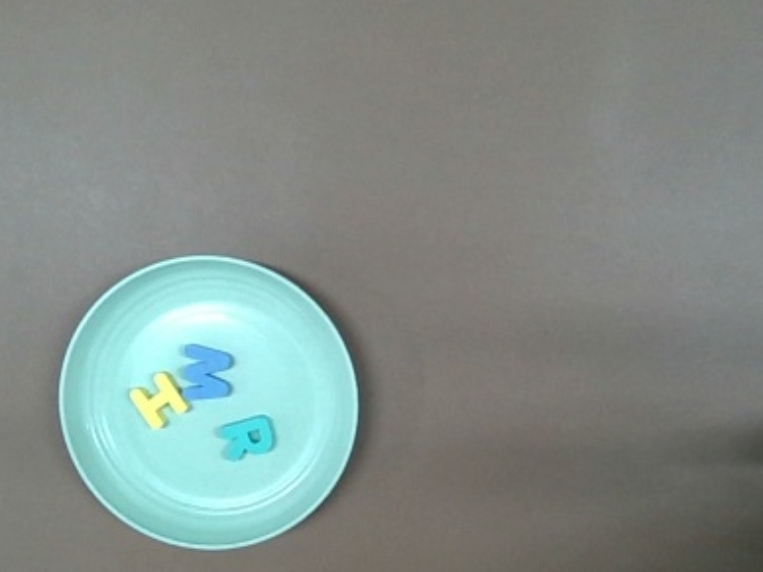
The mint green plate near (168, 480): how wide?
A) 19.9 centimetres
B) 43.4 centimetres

A

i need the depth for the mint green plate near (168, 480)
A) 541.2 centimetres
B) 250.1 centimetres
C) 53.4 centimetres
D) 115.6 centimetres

C

